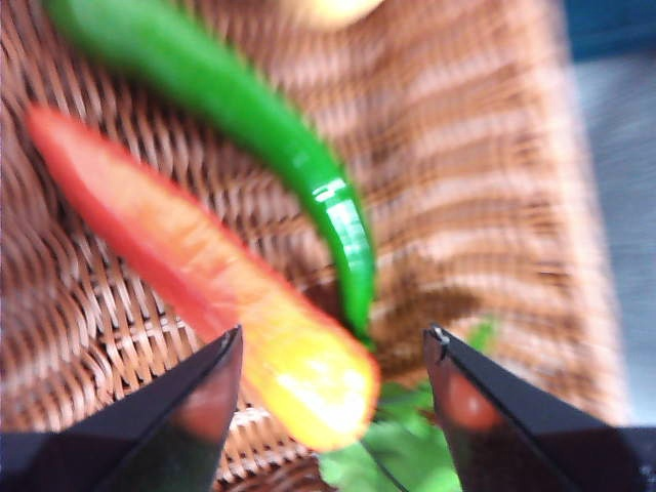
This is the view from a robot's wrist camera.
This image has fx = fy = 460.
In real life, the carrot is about 14 centimetres long.
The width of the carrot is 3 centimetres.
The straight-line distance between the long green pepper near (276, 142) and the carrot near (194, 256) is 5 centimetres.
